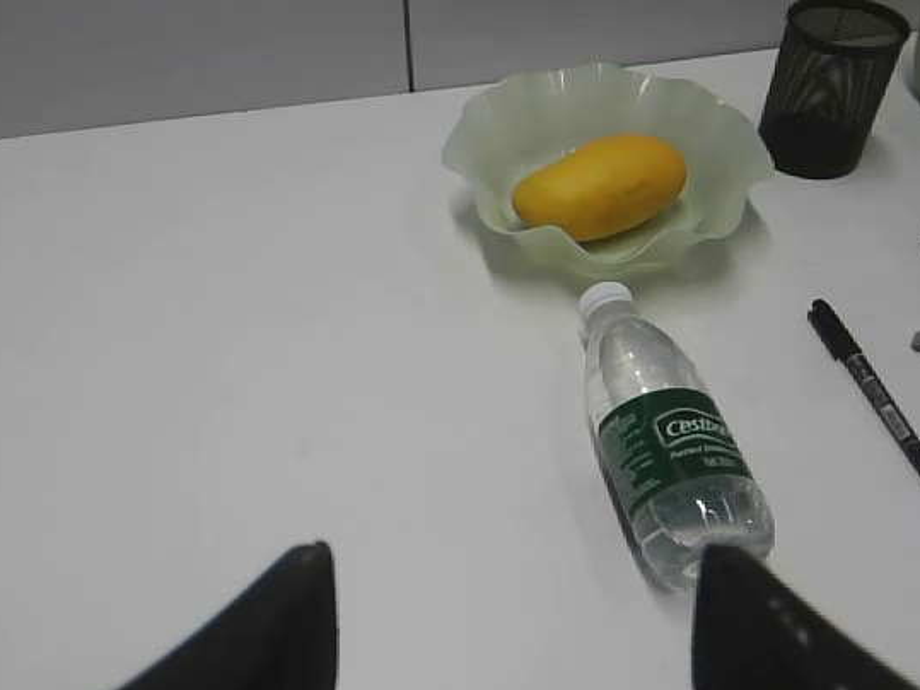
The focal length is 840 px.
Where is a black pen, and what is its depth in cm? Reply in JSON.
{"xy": [825, 320], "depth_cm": 50.5}
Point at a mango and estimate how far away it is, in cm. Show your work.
Location: (605, 188)
Opposite edges: (530, 225), (678, 151)
Size in pixels = sqrt((678 - 530)^2 + (225 - 151)^2) = 165 px
Actual size: about 11.2 cm
Depth = focal length * actual size / size in pixels = 840 * 11.2 / 165 = 57.0 cm
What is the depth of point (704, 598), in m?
0.112
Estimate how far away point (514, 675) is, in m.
0.360
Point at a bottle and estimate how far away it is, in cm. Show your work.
Location: (688, 494)
Opposite edges: (601, 455), (715, 404)
Size in pixels = sqrt((715 - 601)^2 + (455 - 404)^2) = 125 px
Actual size: about 6.0 cm
Depth = focal length * actual size / size in pixels = 840 * 6.0 / 125 = 40.3 cm
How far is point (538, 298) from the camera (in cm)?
52.8
